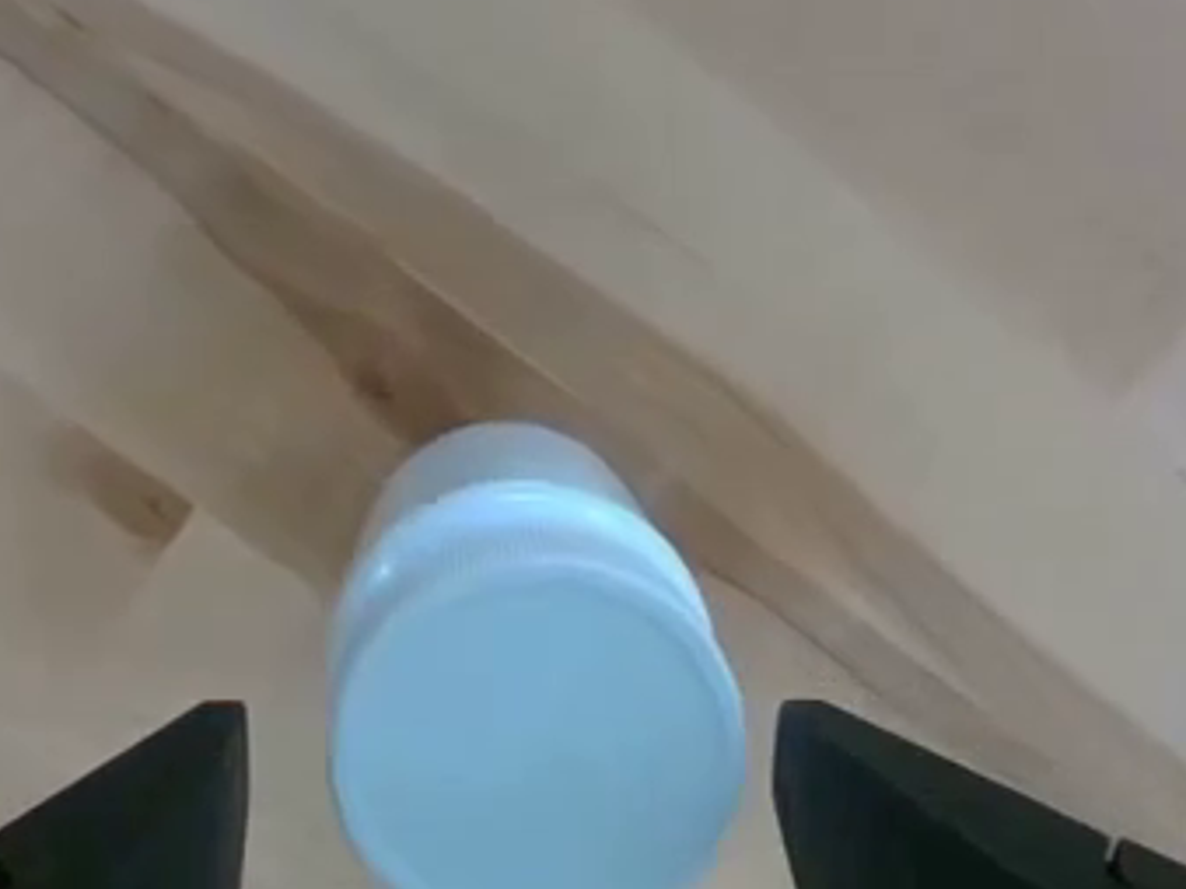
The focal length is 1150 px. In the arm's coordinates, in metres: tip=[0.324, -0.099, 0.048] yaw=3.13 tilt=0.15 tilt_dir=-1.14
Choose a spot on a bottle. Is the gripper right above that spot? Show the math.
Bottle: at (537, 687)
Spot straight below the gripper: (541, 766)
Offset right in the image ≈ 0.000 m
Offset up in the image ≈ 0.010 m
Image right, in the arm's axes = (cos(yaw), sin(yaw)) = (cos(3.13), sin(3.13)) = (-1.000, 0.012)
Image up, in the arm's axes = (-sin(yaw), cos(yaw)) = (-0.012, -1.000)
Move = offset right × image right + offset up × image up = 0.000 × (-1.000, 0.012) + 0.010 × (-0.012, -1.000) = (0.000, -0.010) m
New position = tip + move = (0.324, -0.099) + (0.000, -0.010) = (0.324, -0.109) m
Length of the move = √(0.000² + (-0.010)²) = 0.010 m
Lined up (within 0.02 m)? 0.010 < 0.02, so yes
